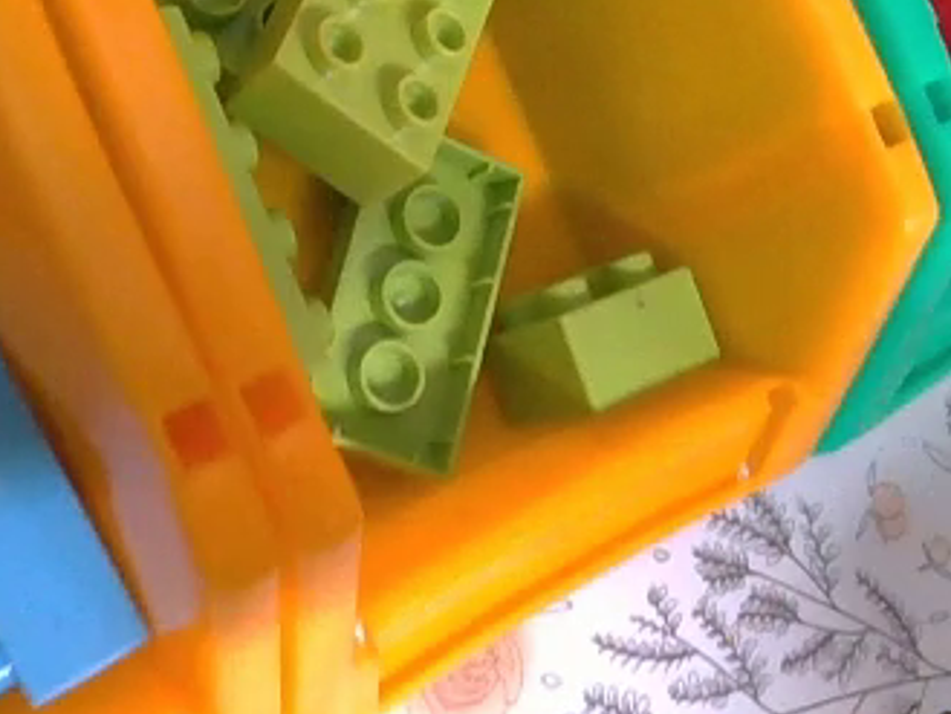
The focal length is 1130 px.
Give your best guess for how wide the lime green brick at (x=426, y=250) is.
3.0 cm
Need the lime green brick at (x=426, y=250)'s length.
6.4 cm
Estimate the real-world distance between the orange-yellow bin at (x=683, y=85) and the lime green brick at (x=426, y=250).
5.5 cm
